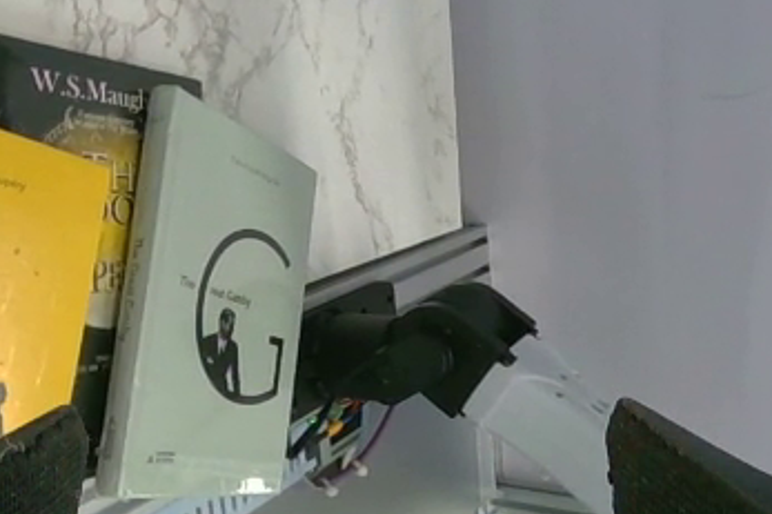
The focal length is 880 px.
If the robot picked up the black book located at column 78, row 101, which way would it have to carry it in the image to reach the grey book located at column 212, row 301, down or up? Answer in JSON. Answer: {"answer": "down"}
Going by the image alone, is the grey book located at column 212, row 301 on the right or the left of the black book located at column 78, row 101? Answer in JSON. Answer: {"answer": "right"}
